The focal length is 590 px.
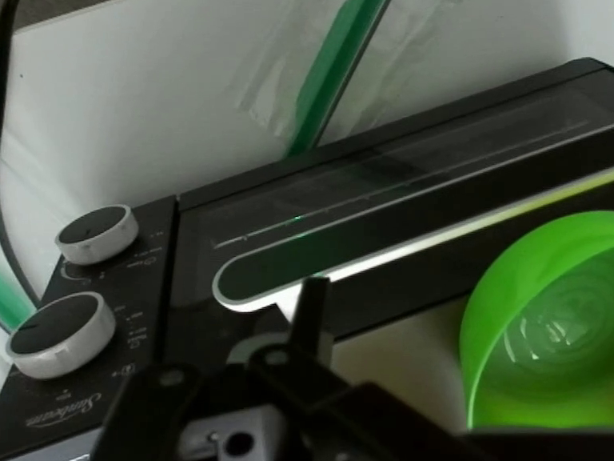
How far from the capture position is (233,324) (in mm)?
261

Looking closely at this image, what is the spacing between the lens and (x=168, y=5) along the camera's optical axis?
372 mm

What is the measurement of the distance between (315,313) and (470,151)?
8.84 inches

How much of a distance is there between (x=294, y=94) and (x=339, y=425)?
33.2cm

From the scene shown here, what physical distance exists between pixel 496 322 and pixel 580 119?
17.8cm

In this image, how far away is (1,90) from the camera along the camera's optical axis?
380 mm

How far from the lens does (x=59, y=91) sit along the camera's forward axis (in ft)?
1.272

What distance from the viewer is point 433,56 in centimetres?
39.3

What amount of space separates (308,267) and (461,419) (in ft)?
0.335

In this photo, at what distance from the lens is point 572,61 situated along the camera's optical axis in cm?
38.1

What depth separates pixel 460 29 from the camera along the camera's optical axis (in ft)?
1.271

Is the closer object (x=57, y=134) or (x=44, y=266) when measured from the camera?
(x=57, y=134)

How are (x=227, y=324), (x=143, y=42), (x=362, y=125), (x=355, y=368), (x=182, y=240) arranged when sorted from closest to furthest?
1. (x=355, y=368)
2. (x=227, y=324)
3. (x=182, y=240)
4. (x=143, y=42)
5. (x=362, y=125)

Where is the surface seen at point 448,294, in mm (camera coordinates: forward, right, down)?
(228, 56, 26)

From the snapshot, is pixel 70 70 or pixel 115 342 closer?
pixel 115 342

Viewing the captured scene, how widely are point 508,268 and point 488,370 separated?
57 millimetres

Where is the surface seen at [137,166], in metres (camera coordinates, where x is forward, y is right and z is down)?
(0.408, -0.111, -0.042)

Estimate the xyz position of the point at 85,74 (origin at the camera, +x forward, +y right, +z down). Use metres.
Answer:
(0.385, -0.135, -0.097)

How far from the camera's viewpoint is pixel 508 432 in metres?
0.093

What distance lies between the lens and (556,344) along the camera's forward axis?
0.236 metres

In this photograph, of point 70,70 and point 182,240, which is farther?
point 70,70

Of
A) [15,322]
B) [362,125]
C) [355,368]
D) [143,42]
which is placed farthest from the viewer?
[15,322]

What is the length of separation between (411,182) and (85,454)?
201 mm
